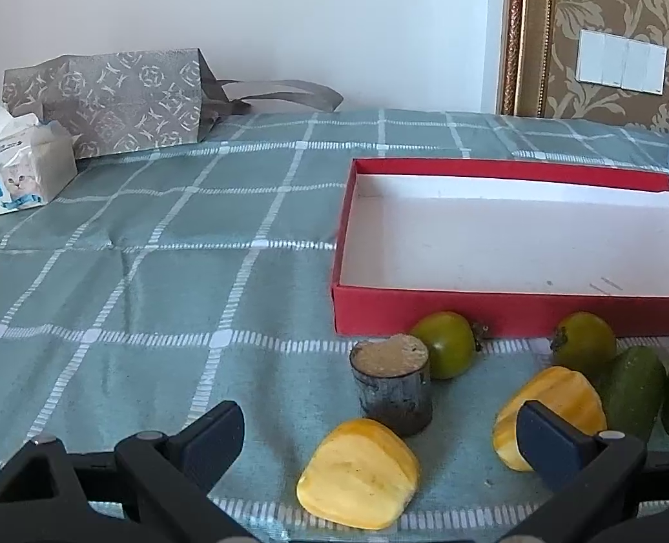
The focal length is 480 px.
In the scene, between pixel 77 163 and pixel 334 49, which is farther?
pixel 334 49

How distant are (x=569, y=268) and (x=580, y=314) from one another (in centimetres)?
9.5

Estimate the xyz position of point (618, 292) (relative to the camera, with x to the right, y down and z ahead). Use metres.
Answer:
(0.194, 0.013, 0.291)

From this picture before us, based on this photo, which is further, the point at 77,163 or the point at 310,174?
the point at 77,163

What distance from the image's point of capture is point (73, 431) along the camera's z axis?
0.709 feet

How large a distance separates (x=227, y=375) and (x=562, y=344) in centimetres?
17.4

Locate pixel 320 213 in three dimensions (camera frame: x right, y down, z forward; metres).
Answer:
(-0.012, -0.048, 0.400)

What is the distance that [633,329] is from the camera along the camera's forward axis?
24.7 cm

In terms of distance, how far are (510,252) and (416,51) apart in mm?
581

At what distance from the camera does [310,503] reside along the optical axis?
171 mm

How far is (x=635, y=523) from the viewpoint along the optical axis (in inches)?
2.15

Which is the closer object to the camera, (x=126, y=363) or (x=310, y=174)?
(x=126, y=363)

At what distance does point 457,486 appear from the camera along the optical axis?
187 millimetres

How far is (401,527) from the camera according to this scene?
0.565 ft

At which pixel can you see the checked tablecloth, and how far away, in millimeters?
[96, 314], 298 millimeters

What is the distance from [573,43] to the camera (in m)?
0.657

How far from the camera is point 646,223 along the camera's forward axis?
365 mm

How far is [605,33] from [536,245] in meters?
0.565
